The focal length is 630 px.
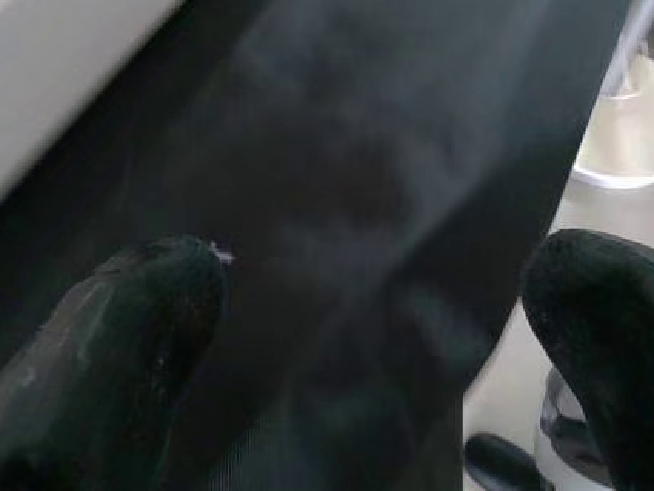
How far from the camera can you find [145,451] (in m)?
0.072

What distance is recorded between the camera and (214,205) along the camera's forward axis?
0.507 ft

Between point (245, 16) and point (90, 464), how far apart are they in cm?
15.7

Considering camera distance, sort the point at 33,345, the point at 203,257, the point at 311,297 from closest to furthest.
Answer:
the point at 33,345
the point at 203,257
the point at 311,297

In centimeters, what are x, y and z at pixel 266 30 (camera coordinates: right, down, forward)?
(-1.8, -6.6, 18.7)

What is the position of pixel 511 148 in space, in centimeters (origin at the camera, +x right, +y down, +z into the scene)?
(5.4, -2.8, 18.0)

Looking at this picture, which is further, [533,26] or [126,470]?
[533,26]

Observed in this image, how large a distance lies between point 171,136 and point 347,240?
55mm

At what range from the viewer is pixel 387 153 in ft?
0.558

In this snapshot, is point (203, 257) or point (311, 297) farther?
point (311, 297)

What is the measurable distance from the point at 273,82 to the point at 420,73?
0.148 ft

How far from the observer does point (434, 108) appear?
18.1cm

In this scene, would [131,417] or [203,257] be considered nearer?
[131,417]

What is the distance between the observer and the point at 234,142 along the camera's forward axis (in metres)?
0.166

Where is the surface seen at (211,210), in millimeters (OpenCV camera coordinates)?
(-28, -9, 153)

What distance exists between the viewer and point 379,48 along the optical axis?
0.624 ft

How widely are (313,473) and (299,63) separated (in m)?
0.116

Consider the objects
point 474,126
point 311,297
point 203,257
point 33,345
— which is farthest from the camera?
point 474,126

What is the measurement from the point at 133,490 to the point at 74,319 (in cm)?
2.0

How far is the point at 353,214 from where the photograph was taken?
6.22 inches

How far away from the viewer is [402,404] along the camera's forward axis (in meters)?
0.135

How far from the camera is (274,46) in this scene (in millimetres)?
185

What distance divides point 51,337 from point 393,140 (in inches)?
4.82
